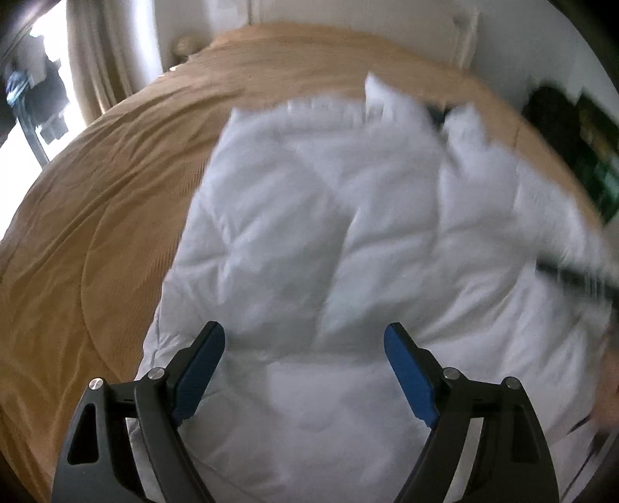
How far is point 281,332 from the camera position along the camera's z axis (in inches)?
5.36

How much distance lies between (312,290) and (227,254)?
0.210ft

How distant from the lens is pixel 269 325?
13.7 centimetres

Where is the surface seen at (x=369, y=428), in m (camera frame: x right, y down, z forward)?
(0.037, 0.100, 0.107)

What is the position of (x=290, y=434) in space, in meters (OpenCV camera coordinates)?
(-0.008, 0.098, 0.104)

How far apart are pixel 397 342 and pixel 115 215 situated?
0.258 m

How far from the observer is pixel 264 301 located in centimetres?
14.3

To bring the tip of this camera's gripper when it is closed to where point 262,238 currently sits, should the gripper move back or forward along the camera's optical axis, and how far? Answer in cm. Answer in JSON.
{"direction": "forward", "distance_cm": 3.7}

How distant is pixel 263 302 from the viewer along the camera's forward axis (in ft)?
0.470

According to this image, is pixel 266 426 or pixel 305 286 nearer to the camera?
pixel 266 426

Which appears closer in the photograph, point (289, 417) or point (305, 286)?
point (289, 417)

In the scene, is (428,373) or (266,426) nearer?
(428,373)

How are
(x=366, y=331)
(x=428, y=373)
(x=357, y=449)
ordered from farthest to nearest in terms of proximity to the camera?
(x=366, y=331), (x=357, y=449), (x=428, y=373)

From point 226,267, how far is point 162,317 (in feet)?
0.189

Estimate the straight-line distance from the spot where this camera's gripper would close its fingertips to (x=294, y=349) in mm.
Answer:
21

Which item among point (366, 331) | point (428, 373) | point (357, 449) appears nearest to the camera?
point (428, 373)

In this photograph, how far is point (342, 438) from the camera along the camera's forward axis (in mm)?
104

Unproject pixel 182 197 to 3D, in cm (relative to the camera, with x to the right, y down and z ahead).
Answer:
(-11.7, -5.6, 20.0)

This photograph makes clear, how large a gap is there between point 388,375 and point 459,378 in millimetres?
68

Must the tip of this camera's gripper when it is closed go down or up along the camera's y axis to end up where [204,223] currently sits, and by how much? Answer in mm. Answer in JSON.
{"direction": "up", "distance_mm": 61}

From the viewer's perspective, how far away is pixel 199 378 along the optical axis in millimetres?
80

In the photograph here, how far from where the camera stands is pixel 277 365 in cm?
12.7

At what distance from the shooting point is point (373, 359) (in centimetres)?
13.0

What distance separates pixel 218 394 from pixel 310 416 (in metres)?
0.054

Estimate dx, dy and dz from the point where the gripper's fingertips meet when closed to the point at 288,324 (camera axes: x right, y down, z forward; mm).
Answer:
(-10, 6, 8)

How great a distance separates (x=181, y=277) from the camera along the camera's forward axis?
150 millimetres

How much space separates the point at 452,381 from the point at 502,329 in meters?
0.138
